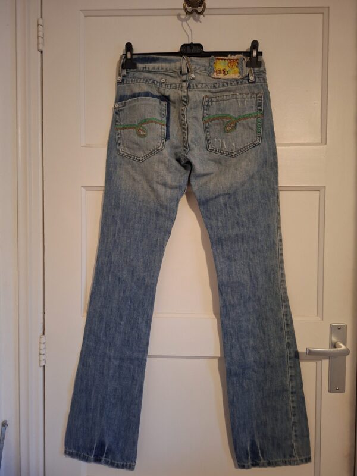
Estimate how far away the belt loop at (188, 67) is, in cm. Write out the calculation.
Opposite edges: (184, 55), (191, 79)
Actual span: about 6.0 cm
Span in pixels = sqrt((191 - 184)^2 + (79 - 55)^2) = 25 px
Focal length: about 320 px
Depth = focal length * actual span / span in pixels = 320 * 6.0 / 25 = 76.8 cm
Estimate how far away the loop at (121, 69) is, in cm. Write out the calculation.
Opposite edges: (123, 54), (120, 82)
Actual span: about 7.1 cm
Span in pixels = sqrt((123 - 120)^2 + (82 - 54)^2) = 28 px
Depth = focal length * actual span / span in pixels = 320 * 7.1 / 28 = 81.1 cm
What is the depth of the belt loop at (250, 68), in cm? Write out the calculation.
Opposite edges: (248, 57), (252, 82)
Actual span: about 6.2 cm
Span in pixels = sqrt((252 - 248)^2 + (82 - 57)^2) = 25 px
Depth = focal length * actual span / span in pixels = 320 * 6.2 / 25 = 79.4 cm
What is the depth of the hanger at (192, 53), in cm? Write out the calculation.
Opposite edges: (123, 55), (262, 54)
Actual span: about 34.0 cm
Span in pixels = sqrt((262 - 123)^2 + (55 - 54)^2) = 139 px
Depth = focal length * actual span / span in pixels = 320 * 34.0 / 139 = 78.3 cm
